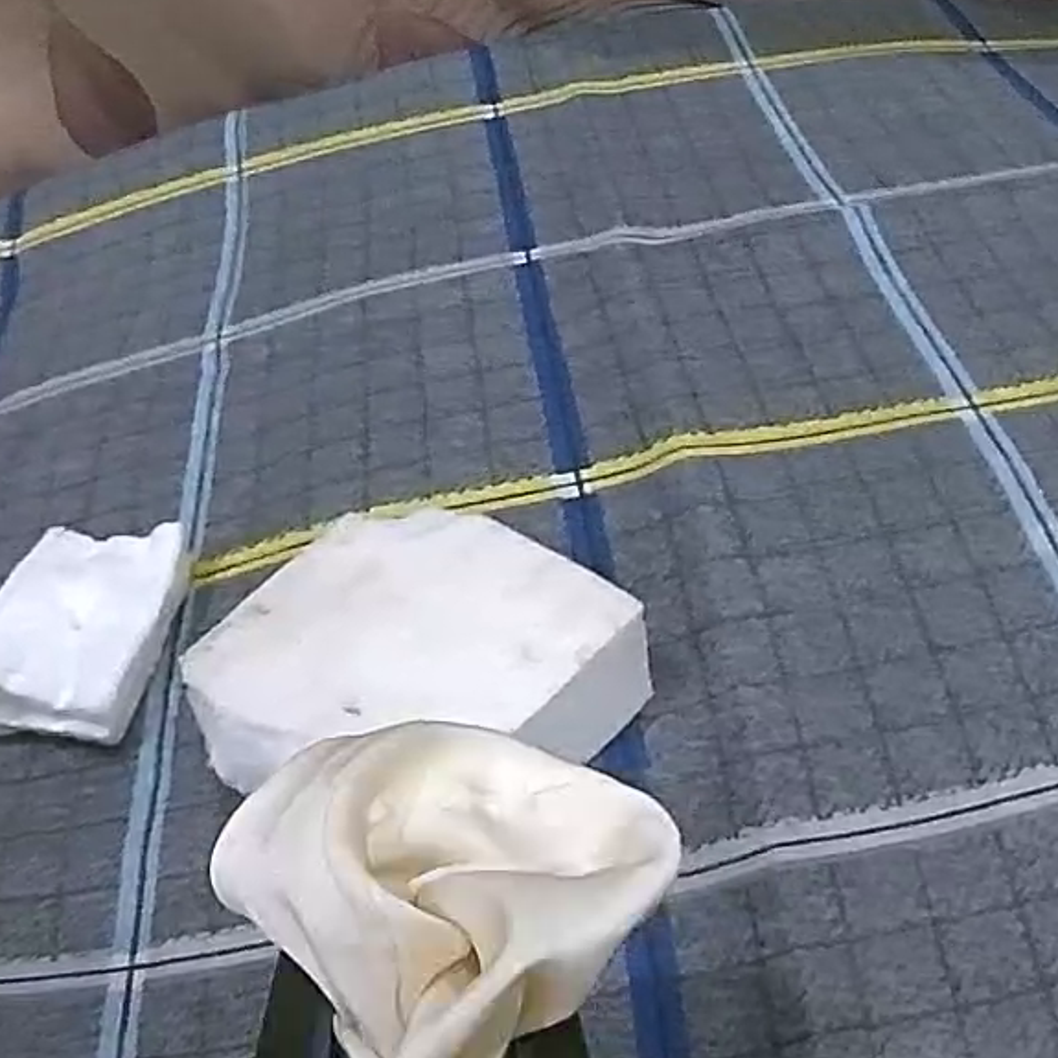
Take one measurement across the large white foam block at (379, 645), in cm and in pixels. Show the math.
Actual size ≈ 9.3 cm
Endpoints: (180, 664), (643, 622)
Size in pixels = √((643 - 180)² + (664 - 622)²) = 465 px
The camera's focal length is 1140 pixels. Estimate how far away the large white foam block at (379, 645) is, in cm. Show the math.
Distance from the camera = focal length · actual size / size in pixels = 1140 · 9.3 / 465 = 22.8 cm
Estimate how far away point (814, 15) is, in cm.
39.6
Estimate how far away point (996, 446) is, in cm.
24.1
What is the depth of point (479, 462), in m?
0.29
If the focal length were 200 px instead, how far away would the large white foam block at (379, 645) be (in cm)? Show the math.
Distance from the camera = focal length · actual size / size in pixels = 200 · 9.3 / 465 = 4.0 cm
